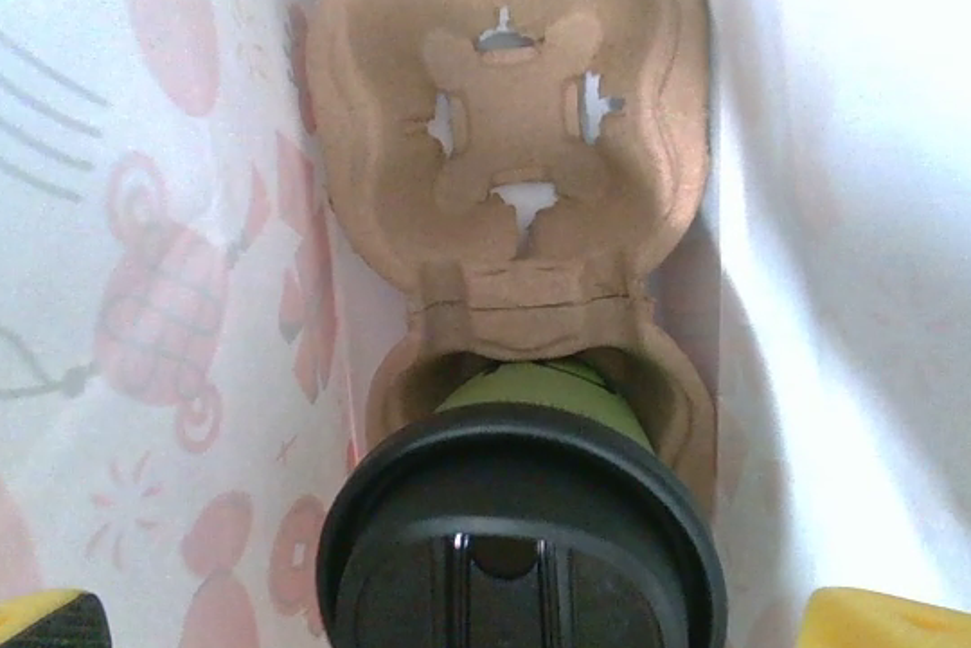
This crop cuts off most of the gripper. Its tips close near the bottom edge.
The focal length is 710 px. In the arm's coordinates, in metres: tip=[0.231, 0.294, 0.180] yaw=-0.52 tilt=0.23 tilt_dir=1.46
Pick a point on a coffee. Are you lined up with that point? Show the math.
Coffee: pixel (522, 598)
Spot straight below the gripper: (465, 504)
Error right in the picture ≈ 0.012 m
Error up in the picture ≈ -0.022 m
Picture right, in the arm's axes = (cos(yaw), sin(yaw)) = (cos(-0.52), sin(-0.52)) = (0.868, -0.497)
Picture up, in the arm's axes = (-sin(yaw), cos(yaw)) = (0.497, 0.868)
Move = error right · picture right + error up · picture up = 0.012 · (0.868, -0.497) + (-0.022) · (0.497, 0.868) = (-0.001, -0.025) m
Target = tip + move = (0.231, 0.294) + (-0.001, -0.025) = (0.230, 0.269) m
Length of the move = √((-0.001)² + (-0.025)²) = 0.025 m
Lined up (within 0.02 m)? 0.025 ≥ 0.02, so no
